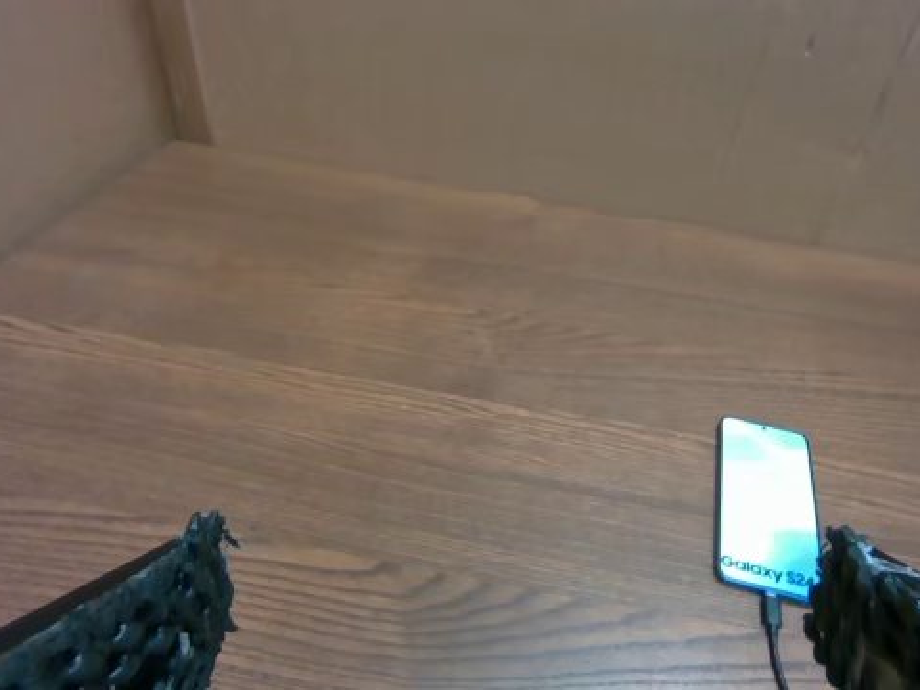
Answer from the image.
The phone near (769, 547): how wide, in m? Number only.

0.078

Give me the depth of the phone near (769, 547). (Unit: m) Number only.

0.449

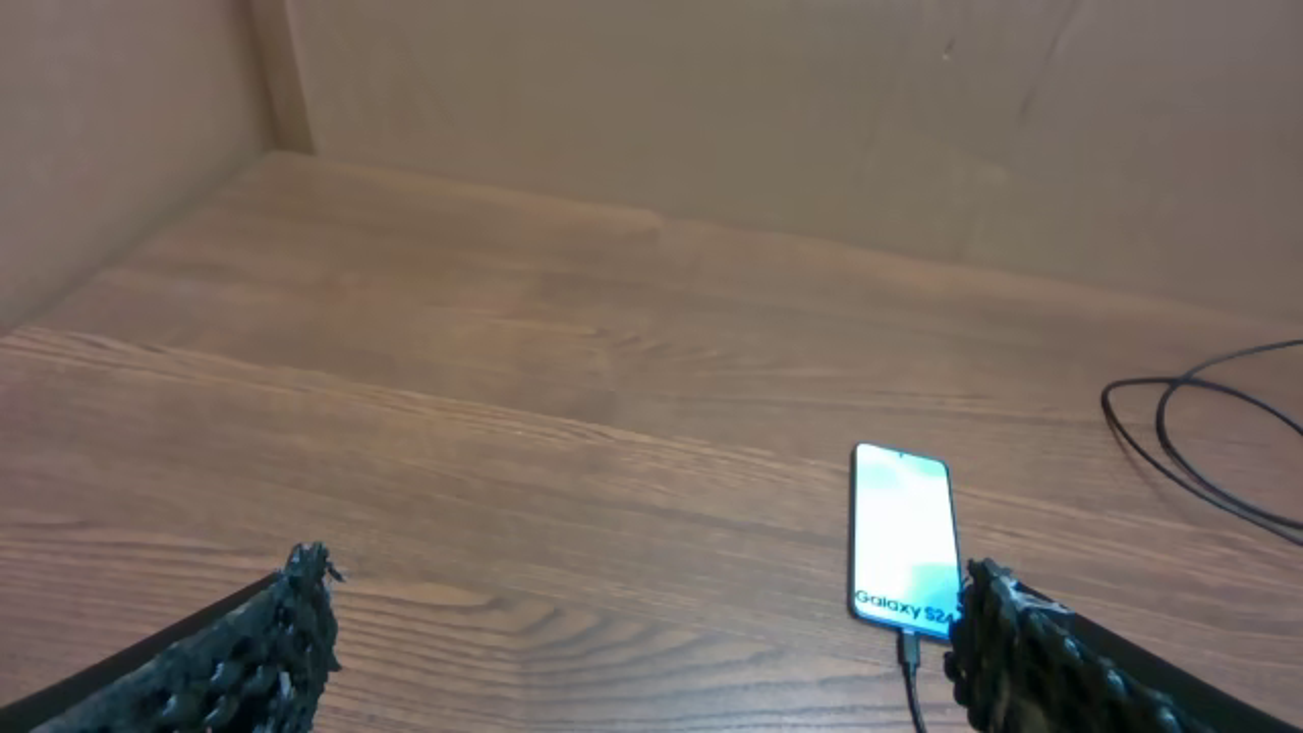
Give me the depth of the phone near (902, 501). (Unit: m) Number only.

0.501

